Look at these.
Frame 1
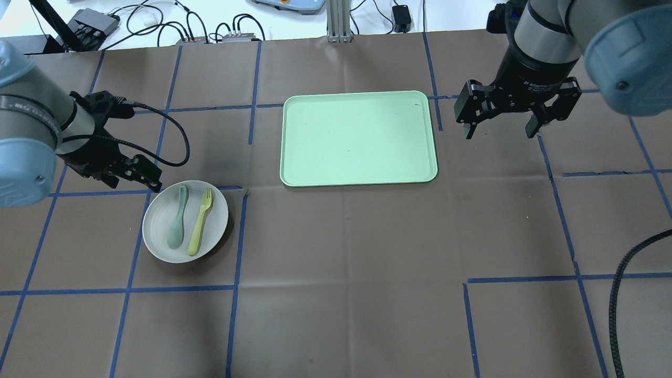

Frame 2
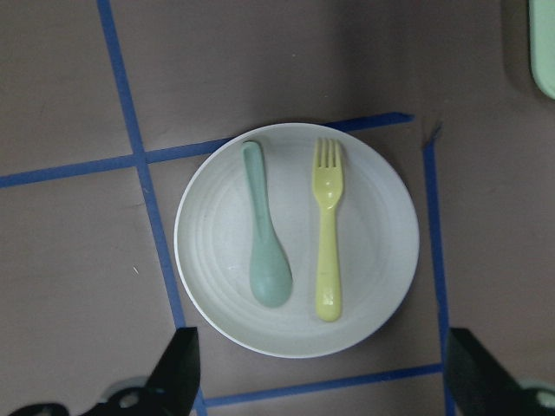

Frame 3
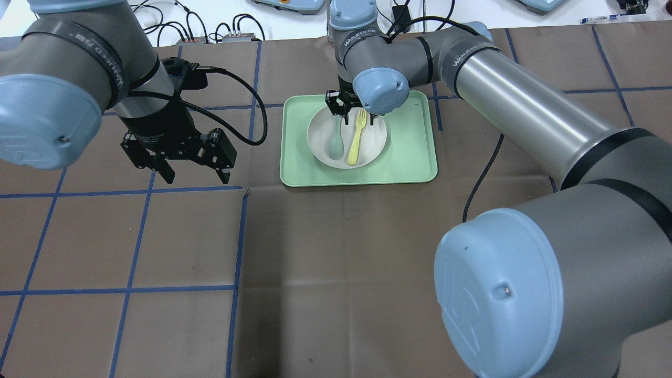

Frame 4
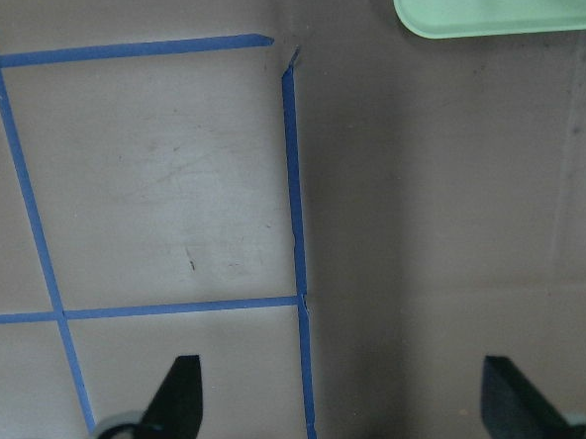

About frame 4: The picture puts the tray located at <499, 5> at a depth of 14.4 inches.
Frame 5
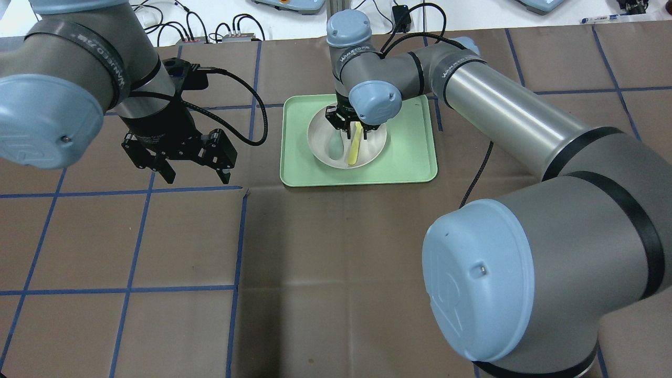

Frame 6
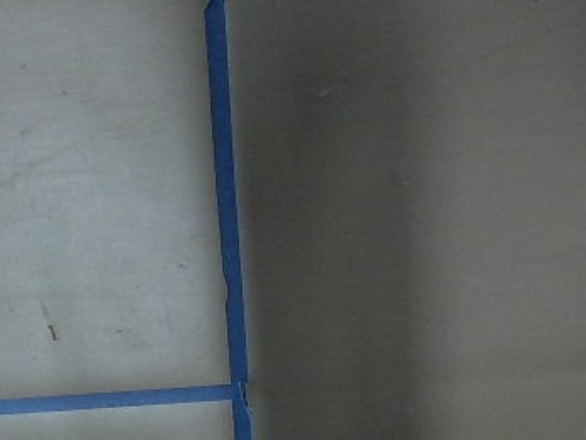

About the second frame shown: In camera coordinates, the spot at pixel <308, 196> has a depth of 14.0 inches.
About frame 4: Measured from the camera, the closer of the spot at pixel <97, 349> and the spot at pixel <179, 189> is the spot at pixel <179, 189>.
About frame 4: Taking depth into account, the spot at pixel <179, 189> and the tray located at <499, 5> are 12.1 inches apart.
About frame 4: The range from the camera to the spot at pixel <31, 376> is 19.5 inches.
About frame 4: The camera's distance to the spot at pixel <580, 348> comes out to 19.0 inches.
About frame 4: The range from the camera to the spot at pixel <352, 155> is 16.1 inches.
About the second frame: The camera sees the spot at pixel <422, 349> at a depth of 15.5 inches.
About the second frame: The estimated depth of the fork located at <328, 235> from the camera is 13.6 inches.
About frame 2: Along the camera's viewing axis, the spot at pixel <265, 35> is 12.6 inches out.
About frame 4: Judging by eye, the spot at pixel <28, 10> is 14.5 inches from the camera.
